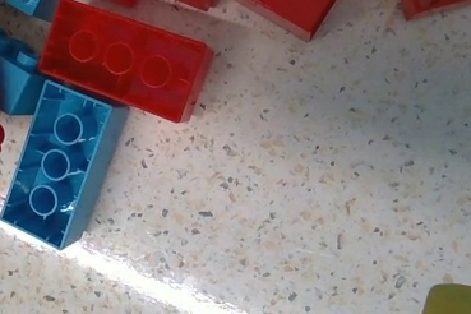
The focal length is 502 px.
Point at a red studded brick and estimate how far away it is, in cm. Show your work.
Position in the image: (125, 58)
Edge pixels: (112, 100), (139, 20)
Span in pixels = sqrt((139 - 112)**2 + (100 - 20)**2) = 84 px
Physical span ~ 3.3 cm
Depth = focal length * physical span / span in pixels = 502 * 3.3 / 84 = 19.7 cm
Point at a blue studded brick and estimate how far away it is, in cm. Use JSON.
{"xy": [59, 163], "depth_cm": 21.1}
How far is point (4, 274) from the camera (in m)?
0.239
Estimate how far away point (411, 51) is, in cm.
18.9
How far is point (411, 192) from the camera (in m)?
0.191
